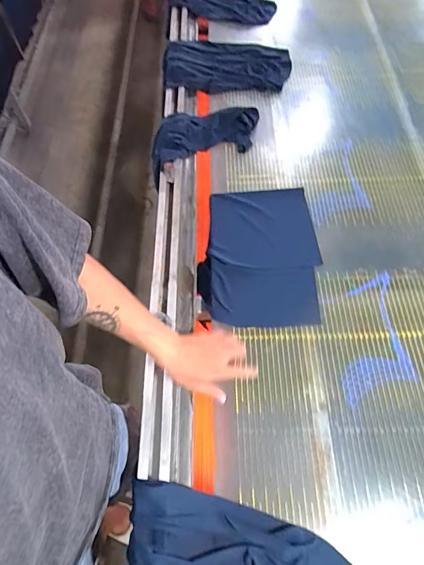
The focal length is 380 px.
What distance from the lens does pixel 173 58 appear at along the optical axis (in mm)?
1087

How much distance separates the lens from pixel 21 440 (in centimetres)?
30.3

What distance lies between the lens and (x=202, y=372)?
0.622 meters

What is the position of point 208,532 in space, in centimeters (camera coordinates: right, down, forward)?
(-0.5, 36.9, 56.5)

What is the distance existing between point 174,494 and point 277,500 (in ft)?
0.529

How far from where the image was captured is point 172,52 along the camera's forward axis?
108.1 centimetres

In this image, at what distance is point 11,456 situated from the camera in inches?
11.36

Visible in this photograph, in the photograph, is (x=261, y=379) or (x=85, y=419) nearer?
(x=85, y=419)

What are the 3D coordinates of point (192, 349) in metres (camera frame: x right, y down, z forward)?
(-0.032, 0.108, 0.618)

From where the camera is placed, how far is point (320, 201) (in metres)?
0.899

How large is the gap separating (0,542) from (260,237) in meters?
0.694

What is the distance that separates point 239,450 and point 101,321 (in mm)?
324

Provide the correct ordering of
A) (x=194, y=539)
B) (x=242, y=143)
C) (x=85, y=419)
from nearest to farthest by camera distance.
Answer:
1. (x=85, y=419)
2. (x=194, y=539)
3. (x=242, y=143)

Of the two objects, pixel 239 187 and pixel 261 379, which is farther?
pixel 239 187

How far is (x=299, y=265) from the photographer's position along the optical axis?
79.9cm

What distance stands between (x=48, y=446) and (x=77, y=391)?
125 millimetres

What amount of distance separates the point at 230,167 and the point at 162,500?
717 mm

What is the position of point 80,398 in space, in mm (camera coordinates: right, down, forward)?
(-160, 141, 465)

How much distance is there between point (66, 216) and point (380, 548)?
641 mm

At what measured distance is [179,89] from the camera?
1.018 m

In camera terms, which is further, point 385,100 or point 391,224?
point 385,100

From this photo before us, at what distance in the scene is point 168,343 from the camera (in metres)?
0.592

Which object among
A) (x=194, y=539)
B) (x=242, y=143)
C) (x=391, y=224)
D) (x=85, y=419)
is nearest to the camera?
(x=85, y=419)
